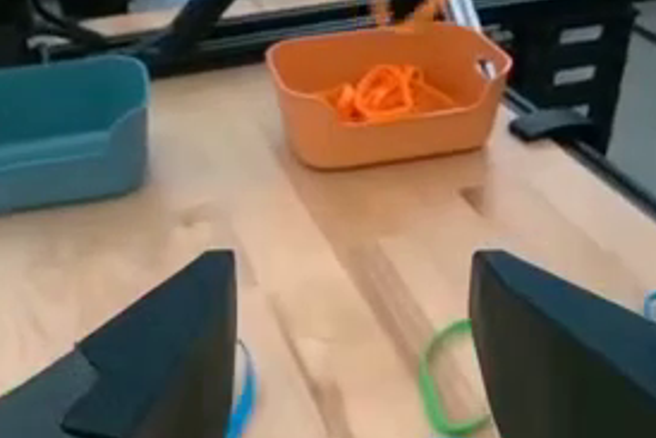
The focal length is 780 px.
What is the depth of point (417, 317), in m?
0.388
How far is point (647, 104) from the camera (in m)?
2.366
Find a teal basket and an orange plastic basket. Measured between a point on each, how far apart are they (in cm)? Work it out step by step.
Teal basket: pixel (22, 140), depth ~ 55.2 cm
Orange plastic basket: pixel (314, 61), depth ~ 56.6 cm
Gap in the image plane ~ 21.6 cm
Depth gap = 56.6 - 55.2 = 1.4 cm
Total distance = sqrt(gap in the image plane**2 + depth gap**2) = sqrt(21.6**2 + 1.4**2) = 21.6 cm
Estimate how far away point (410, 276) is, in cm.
41.7
